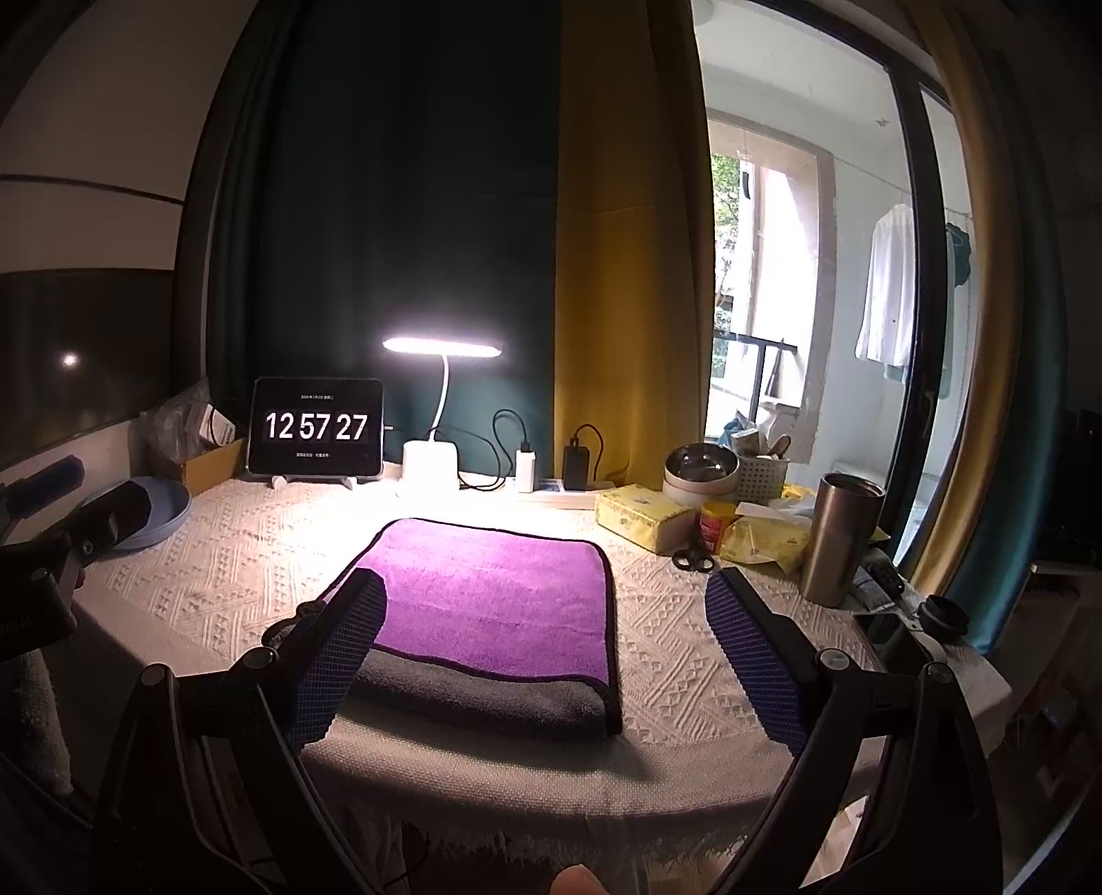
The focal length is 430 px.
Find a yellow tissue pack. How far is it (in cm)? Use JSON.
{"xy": [640, 514], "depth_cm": 55.7}
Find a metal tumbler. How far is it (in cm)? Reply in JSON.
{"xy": [847, 501], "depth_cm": 38.1}
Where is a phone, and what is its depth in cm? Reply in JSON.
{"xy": [886, 632], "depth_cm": 32.7}
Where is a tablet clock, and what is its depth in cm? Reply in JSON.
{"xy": [311, 427], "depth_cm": 65.0}
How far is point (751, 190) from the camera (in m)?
2.022
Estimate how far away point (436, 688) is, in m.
0.275
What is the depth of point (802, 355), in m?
2.092
